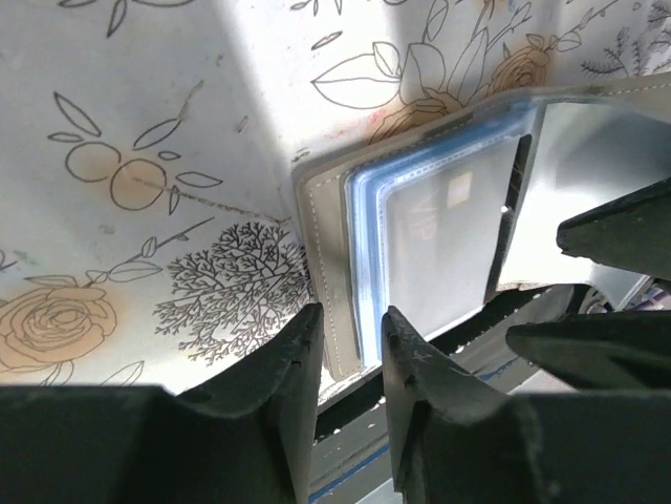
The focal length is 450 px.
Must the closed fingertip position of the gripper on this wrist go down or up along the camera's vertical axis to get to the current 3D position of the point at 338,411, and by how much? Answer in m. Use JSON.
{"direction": "down", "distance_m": 0.060}

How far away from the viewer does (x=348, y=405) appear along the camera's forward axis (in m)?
0.230

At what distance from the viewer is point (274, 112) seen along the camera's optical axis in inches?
4.14

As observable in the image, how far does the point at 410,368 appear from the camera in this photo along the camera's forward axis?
3.54 inches

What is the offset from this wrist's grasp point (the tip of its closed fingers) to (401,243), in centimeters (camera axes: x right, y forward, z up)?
(1.6, -0.6, 2.3)

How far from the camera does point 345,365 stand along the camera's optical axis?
0.608 ft

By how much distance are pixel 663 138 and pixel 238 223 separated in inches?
5.19

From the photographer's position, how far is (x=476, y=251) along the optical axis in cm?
16.6

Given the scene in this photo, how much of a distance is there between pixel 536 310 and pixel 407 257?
15.8 centimetres

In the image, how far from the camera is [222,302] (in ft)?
0.441

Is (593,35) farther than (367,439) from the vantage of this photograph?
No

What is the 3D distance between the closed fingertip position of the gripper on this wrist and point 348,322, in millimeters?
18

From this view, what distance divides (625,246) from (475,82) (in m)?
0.076

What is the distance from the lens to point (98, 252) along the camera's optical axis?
0.105 m

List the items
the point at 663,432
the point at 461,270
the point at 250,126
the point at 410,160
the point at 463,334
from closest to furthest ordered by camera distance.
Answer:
the point at 663,432
the point at 250,126
the point at 410,160
the point at 461,270
the point at 463,334

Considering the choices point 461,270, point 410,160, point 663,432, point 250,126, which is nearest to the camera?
point 663,432

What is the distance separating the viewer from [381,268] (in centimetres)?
14.7

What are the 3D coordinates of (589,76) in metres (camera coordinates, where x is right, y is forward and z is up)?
(0.091, 0.156, 0.063)

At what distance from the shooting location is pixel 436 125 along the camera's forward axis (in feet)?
0.430

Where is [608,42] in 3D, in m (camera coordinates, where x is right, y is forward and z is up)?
(0.094, 0.150, 0.072)

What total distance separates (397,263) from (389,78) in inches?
2.31

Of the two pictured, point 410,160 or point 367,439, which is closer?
point 410,160

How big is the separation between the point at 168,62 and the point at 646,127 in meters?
0.139

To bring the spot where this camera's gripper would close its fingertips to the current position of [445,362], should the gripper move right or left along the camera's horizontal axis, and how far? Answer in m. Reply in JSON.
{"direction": "right", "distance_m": 0.018}

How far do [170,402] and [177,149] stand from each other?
0.243 ft

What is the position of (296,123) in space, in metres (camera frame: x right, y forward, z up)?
(-0.009, 0.110, 0.031)

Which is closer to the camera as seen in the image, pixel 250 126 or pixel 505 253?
pixel 250 126
